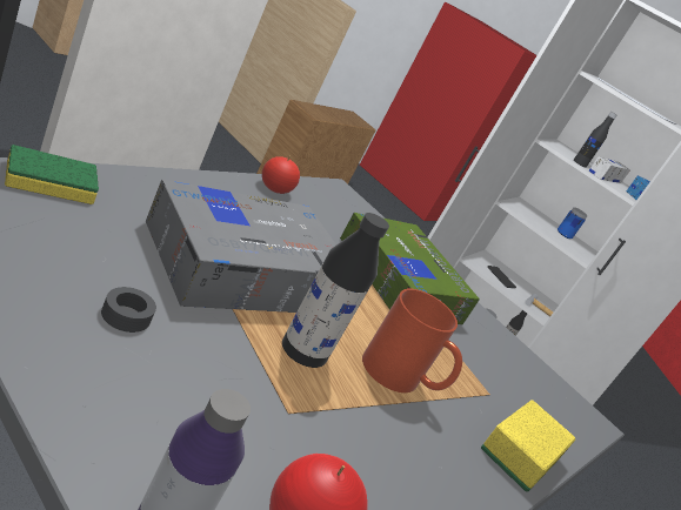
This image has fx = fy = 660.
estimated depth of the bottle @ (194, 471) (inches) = 18.5
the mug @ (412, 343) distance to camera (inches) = 30.6
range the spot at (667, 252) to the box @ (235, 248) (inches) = 77.5
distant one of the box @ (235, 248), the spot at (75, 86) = spot at (75, 86)
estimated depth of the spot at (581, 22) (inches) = 87.3
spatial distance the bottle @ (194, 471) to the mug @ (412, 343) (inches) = 14.3
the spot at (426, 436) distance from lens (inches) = 30.2
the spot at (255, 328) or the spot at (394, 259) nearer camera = spot at (255, 328)
